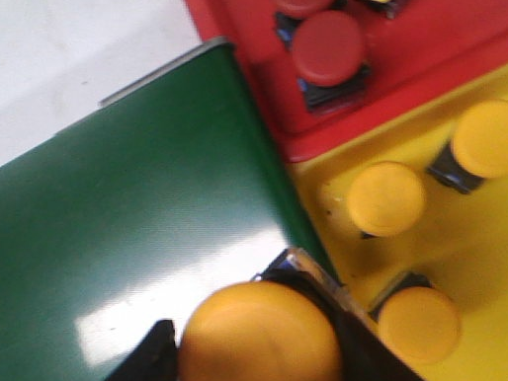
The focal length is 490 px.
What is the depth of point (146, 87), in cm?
27.2
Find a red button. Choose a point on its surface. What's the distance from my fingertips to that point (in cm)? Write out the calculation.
Where the fingertips would meet: at (262, 355), depth ≈ 11.7 cm
Red button: at (328, 42), depth ≈ 24.7 cm
Ahead = object depth − fingertip depth = 24.7 − 11.7 = 13.0 cm
Right of the fingertips ≈ 3.7 cm
Down from the fingertips ≈ -12.2 cm
Total distance = √(ahead² + right² + down²) = √(13.0² + 3.7² + (-12.2)²) = 18.2 cm
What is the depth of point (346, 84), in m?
0.28
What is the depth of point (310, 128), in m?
0.32
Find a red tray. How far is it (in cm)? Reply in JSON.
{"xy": [443, 42], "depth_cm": 31.0}
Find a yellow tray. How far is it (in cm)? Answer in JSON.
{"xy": [491, 247], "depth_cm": 30.3}
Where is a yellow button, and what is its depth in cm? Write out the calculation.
Position in the image: (493, 139)
Opposite edges: (481, 177), (506, 101)
Apparent size = √((506 − 481)² + (177 − 101)²) = 80 px
Physical size ≈ 3.8 cm
Depth = focal length × physical size / apparent size = 490 × 3.8 / 80 = 23.3 cm
